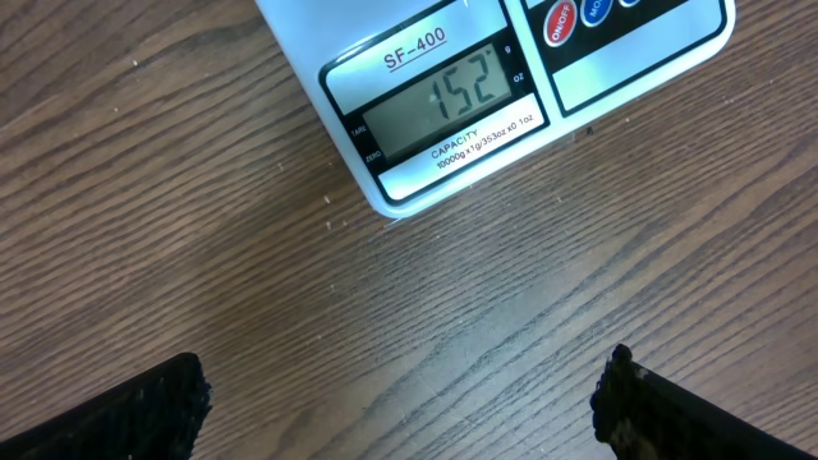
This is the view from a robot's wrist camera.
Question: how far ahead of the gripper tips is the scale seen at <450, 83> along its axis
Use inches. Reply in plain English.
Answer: Only counting the approach direction, the scale seen at <450, 83> is forward of the fingertip plane by 3.3in.

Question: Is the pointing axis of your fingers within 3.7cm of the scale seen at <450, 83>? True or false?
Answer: False.

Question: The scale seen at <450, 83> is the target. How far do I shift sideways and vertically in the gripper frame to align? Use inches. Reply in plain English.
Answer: In the gripper's frame, pointing the fingers straight at the scale seen at <450, 83> calls for a shift of 0.6in right and 2.1in up.

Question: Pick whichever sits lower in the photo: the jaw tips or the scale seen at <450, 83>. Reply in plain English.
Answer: The jaw tips are lower in the photo.

